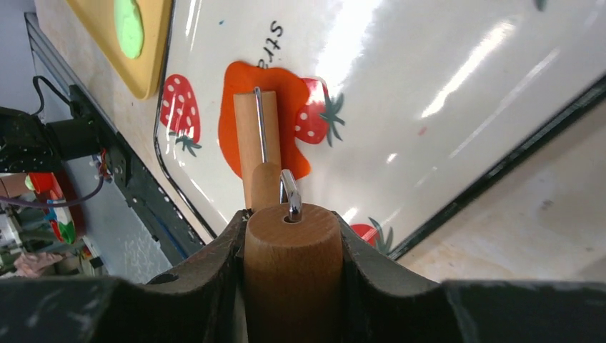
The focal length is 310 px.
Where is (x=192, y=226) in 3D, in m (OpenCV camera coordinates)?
(-0.147, 0.071, 0.410)

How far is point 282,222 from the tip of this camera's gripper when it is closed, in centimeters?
4.9

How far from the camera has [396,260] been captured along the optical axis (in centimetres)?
20.6

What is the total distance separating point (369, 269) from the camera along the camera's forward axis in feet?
0.256

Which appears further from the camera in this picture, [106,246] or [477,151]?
[106,246]

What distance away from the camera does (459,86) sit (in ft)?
0.497

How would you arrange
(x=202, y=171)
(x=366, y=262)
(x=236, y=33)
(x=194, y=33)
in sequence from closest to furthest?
(x=366, y=262) < (x=236, y=33) < (x=194, y=33) < (x=202, y=171)

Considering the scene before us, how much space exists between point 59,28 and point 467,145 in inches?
24.77

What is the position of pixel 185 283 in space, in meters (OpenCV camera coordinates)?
(-0.025, 0.024, 0.066)

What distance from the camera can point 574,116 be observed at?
0.128 metres

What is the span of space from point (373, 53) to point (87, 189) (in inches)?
29.14

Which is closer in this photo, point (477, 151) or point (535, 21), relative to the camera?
point (535, 21)

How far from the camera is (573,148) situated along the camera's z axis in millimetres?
133

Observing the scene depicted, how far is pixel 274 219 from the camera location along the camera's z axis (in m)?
0.102

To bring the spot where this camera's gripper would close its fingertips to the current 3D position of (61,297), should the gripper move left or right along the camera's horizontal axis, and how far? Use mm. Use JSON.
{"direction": "left", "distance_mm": 22}

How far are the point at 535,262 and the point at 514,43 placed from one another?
109 millimetres

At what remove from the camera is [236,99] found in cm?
21.8

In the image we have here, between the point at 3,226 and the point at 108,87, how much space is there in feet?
9.113

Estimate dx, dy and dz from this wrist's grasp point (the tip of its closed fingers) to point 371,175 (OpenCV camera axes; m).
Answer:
(0.048, -0.019, 0.051)

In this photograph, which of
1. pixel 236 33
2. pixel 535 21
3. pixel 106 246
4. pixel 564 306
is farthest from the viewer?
pixel 106 246

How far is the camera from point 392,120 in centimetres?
17.9

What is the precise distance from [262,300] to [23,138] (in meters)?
0.499

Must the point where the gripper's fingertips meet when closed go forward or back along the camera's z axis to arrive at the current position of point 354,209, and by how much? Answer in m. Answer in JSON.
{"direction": "forward", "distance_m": 0.070}

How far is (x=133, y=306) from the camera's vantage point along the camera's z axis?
3.2 centimetres

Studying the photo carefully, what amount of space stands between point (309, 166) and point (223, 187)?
0.408ft

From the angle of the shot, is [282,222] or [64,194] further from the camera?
[64,194]

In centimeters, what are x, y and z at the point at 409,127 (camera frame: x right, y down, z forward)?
(6.0, -2.6, 17.4)
